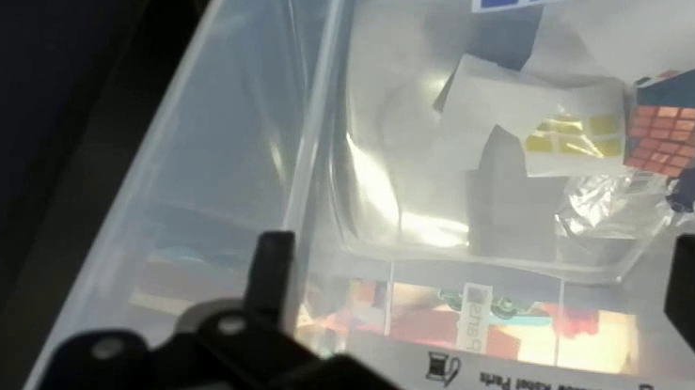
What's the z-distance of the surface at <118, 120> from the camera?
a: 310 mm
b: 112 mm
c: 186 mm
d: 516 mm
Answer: a: 310 mm
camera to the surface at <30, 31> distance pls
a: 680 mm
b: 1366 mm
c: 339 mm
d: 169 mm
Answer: c: 339 mm
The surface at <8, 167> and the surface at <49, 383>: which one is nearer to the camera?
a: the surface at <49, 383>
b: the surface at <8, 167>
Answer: a: the surface at <49, 383>
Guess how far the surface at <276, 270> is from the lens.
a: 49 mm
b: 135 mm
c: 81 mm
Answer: b: 135 mm
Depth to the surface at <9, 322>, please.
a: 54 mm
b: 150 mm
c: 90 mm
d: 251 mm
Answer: d: 251 mm
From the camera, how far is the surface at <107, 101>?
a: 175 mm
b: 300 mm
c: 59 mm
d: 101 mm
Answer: b: 300 mm
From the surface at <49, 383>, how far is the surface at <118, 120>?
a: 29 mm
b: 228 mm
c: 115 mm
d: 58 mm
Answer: b: 228 mm
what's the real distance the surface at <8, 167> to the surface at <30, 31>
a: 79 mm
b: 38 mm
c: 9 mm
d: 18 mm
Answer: a: 79 mm
